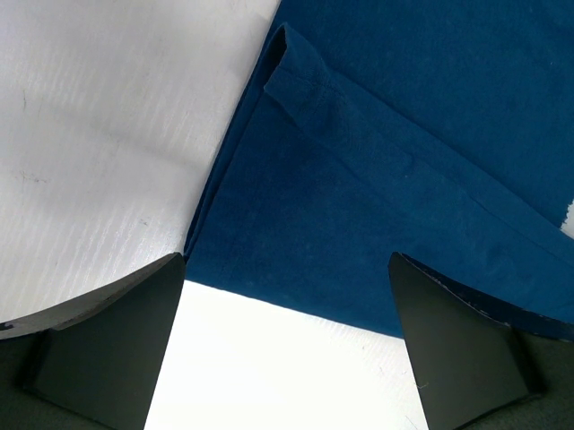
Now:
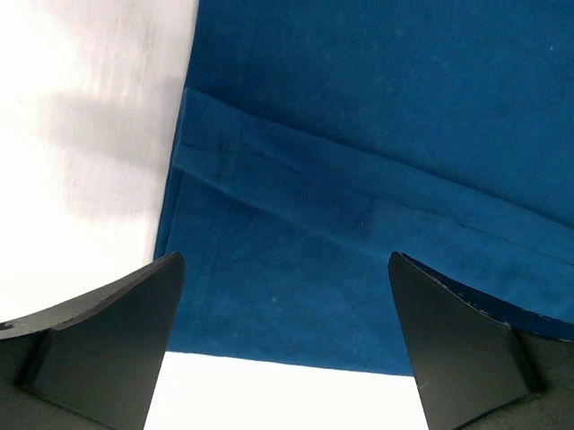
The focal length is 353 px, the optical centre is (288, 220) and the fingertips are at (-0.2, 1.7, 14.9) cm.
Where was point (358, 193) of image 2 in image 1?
[403, 151]
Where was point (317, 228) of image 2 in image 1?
[370, 174]
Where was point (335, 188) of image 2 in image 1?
[388, 141]
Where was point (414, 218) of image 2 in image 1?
[442, 182]
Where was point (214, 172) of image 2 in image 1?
[301, 102]
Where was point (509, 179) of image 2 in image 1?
[507, 166]
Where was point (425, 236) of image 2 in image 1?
[447, 200]
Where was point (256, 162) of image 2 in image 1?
[339, 100]
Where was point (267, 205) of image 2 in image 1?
[334, 144]
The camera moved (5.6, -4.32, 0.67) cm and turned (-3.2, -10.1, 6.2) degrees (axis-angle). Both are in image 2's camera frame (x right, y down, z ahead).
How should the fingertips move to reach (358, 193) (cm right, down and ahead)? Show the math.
In image 1: (403, 151)
Lens distortion: small
Corrected for the turn = (403, 151) rotated by (3.2, 10.1, -6.2) degrees = (469, 107)
Shift in x = 469 - 358 = 111 px
Pixels from centre = 469 - 288 = 181 px
Depth = (focal length * move right - pixels from centre * move ahead) / shift = (353 * 5.6 - 181 * 0.67) / 111 = (1976.8 - 121.27) / 111 = 1855.53 / 111 = 16.7 cm
Right of the camera = (x - centre x) * depth / focal length = (358 - 288) * 16.7 / 353 = 3.3 cm
Down from the camera = (y - centre y) * depth / focal length = (193 - 220) * 16.7 / 353 = -1.3 cm
Offset = (right, down, depth) - fingertips = (3.3, -1.3, 16.7) - (-0.2, 1.7, 14.9) = (3.5, -3.0, 1.8) cm
Would closing now pinch that exact spot? no
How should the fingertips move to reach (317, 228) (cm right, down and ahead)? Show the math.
In image 1: (370, 174)
Lens distortion: small
Corrected for the turn = (370, 174) rotated by (3.2, 10.1, -6.2) degrees = (433, 138)
Shift in x = 433 - 317 = 116 px
Pixels from centre = 433 - 288 = 145 px
Depth = (focal length * move right - pixels from centre * move ahead) / shift = (353 * 5.6 - 145 * 0.67) / 116 = (1976.8 - 97.15) / 116 = 1879.65 / 116 = 16.2 cm
Right of the camera = (x - centre x) * depth / focal length = (317 - 288) * 16.2 / 353 = 1.3 cm
Down from the camera = (y - centre y) * depth / focal length = (228 - 220) * 16.2 / 353 = 0.4 cm
Offset = (right, down, depth) - fingertips = (1.3, 0.4, 16.2) - (-0.2, 1.7, 14.9) = (1.5, -1.3, 1.3) cm
Would closing now pinch that exact spot? no
